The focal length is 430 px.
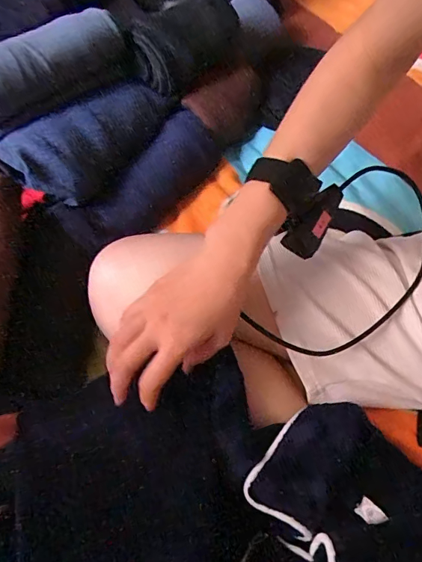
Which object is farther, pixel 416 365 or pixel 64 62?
pixel 64 62

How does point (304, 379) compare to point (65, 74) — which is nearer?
point (304, 379)

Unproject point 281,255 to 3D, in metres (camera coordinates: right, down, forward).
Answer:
(0.077, -0.027, 0.457)

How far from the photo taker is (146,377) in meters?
0.363

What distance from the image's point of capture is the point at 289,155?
35.6cm

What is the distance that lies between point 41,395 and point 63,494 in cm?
9.8

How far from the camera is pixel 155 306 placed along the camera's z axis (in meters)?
0.372

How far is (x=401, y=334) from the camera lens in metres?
0.419

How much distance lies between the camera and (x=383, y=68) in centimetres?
33.6

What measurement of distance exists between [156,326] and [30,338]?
0.158 m

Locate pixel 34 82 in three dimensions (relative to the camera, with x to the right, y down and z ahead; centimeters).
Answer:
(-20.8, -23.6, 52.6)

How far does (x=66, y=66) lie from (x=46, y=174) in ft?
0.513

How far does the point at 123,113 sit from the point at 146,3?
29.5 cm

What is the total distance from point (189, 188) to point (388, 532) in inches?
19.09

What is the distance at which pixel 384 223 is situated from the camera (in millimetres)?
601

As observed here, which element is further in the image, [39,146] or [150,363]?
[39,146]

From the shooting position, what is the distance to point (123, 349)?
0.370 metres

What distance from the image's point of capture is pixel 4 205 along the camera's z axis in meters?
0.481

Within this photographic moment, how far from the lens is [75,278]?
0.497 m

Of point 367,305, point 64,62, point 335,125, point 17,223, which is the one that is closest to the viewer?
point 335,125

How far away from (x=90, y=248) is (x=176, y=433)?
0.237m

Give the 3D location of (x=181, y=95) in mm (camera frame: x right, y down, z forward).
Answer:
(-44, -282, 651)

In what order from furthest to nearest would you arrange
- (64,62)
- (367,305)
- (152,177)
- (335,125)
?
(152,177) → (64,62) → (367,305) → (335,125)
